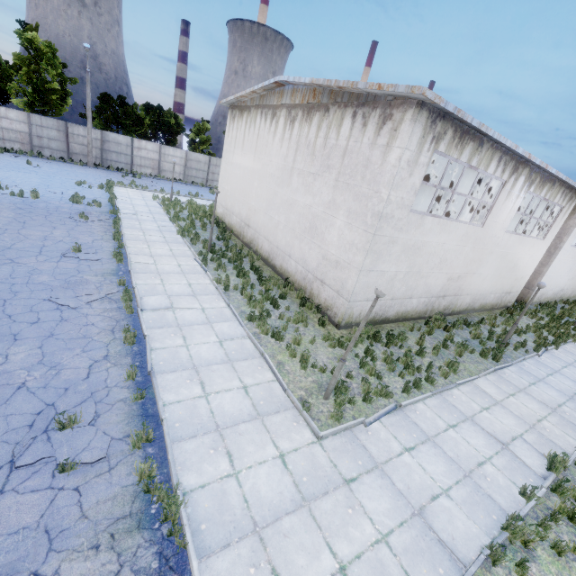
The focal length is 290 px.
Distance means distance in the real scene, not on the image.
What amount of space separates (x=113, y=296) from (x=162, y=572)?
315 inches

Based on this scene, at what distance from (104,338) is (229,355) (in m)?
3.39

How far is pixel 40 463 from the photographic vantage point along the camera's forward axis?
4.81 m

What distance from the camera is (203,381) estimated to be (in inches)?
287

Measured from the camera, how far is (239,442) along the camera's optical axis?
6043mm

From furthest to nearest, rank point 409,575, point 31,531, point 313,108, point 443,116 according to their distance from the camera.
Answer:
point 313,108 → point 443,116 → point 409,575 → point 31,531

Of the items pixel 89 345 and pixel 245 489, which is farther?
pixel 89 345

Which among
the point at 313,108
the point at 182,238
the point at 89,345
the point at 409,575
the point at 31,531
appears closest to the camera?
the point at 31,531

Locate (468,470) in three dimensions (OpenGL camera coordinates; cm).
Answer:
(427, -431, -682)

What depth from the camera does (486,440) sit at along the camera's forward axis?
25.8ft

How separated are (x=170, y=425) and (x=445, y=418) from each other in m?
7.37

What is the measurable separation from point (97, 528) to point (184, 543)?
50.3 inches

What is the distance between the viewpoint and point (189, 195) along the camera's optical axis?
29.3 meters

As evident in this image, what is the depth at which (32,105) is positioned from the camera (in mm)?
27750

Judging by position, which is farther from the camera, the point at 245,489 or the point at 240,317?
the point at 240,317

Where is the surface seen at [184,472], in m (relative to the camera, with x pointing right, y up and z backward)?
(-1.87, -3.36, -5.23)

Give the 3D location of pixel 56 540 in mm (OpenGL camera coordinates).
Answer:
(-3238, -3527, -4023)

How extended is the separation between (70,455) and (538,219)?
72.2 feet

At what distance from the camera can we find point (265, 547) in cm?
452

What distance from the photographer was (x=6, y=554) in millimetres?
3787

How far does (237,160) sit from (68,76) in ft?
305

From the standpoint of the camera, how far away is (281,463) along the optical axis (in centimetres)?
585

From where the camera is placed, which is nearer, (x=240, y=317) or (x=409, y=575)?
(x=409, y=575)
